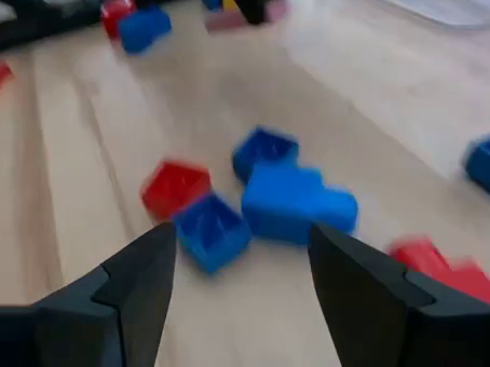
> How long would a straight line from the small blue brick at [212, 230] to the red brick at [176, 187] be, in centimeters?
3.9 centimetres
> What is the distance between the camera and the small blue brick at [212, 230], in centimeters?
18.7 centimetres
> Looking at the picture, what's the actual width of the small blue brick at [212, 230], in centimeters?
3.4 centimetres
